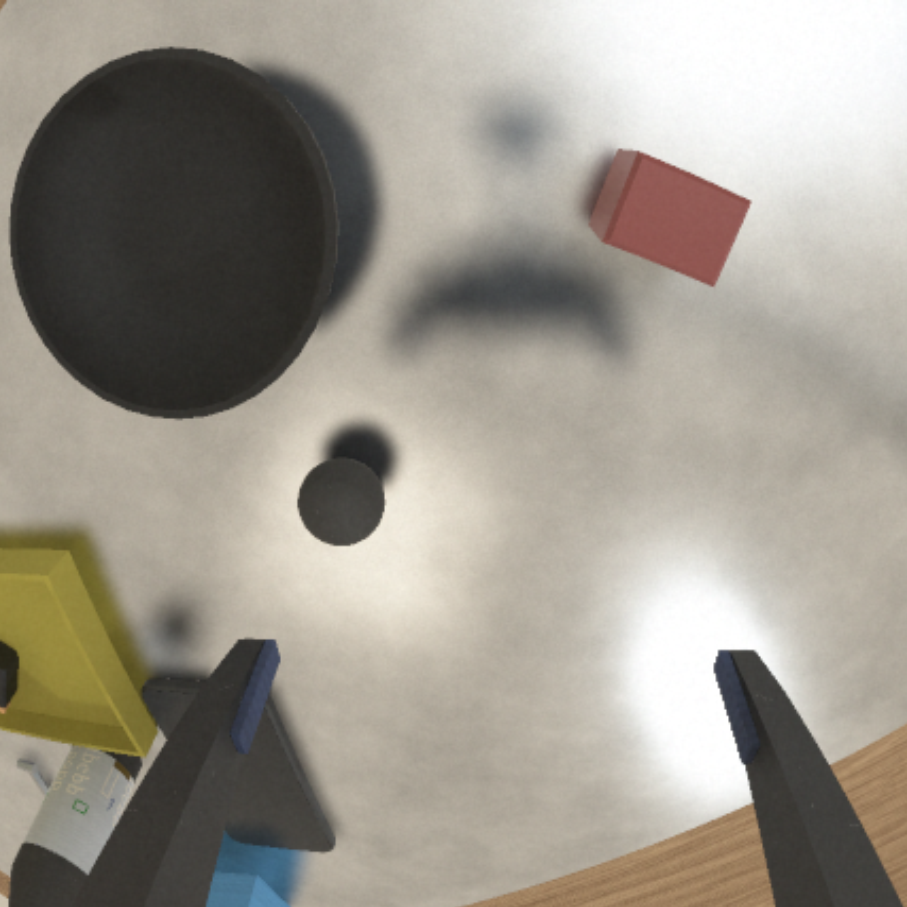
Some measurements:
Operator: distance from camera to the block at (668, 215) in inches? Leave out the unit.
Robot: 5.8
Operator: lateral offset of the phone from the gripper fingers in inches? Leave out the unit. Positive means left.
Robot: 5.2
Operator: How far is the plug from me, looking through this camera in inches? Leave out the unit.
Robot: 10.8
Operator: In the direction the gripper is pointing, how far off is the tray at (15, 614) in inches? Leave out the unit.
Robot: 3.9
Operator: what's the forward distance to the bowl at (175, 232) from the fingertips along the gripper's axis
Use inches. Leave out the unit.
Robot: 3.8
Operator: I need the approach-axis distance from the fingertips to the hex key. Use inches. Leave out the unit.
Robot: 3.9
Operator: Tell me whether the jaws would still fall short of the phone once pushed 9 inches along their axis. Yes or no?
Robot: no
